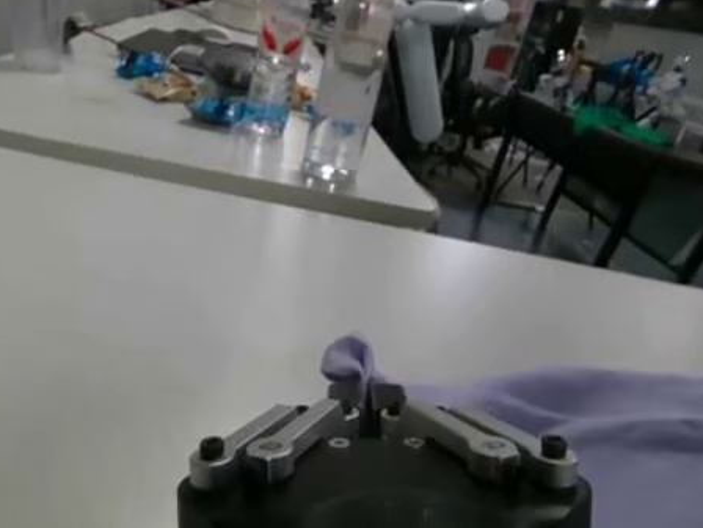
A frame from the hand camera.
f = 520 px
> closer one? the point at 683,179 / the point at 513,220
point at 683,179
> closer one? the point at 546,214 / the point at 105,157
point at 105,157
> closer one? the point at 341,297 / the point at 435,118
point at 341,297
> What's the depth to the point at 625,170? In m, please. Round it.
2.2
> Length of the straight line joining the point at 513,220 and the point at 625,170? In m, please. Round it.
1.2
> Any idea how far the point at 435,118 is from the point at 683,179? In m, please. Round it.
1.1
